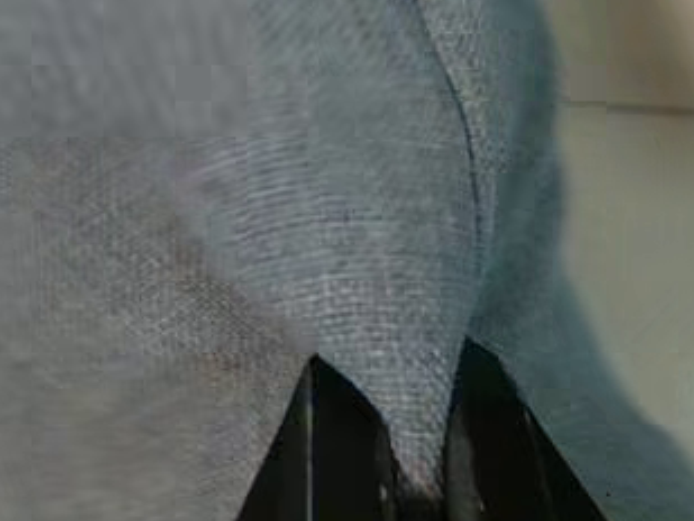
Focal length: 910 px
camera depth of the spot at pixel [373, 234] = 4 inches
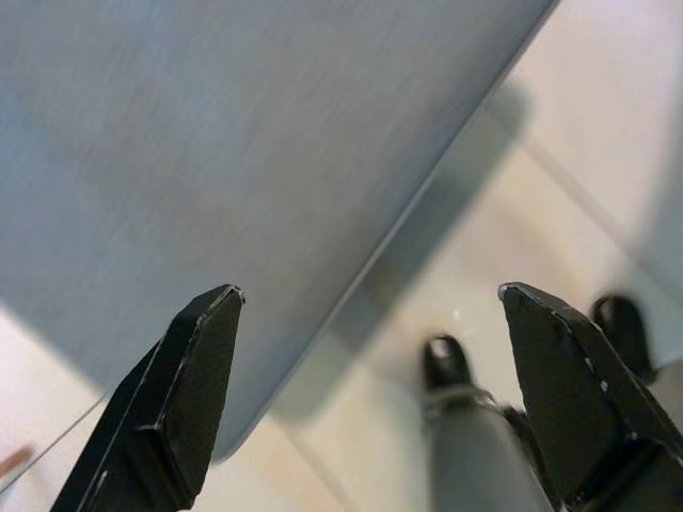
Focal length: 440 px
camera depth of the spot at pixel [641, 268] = 24 inches
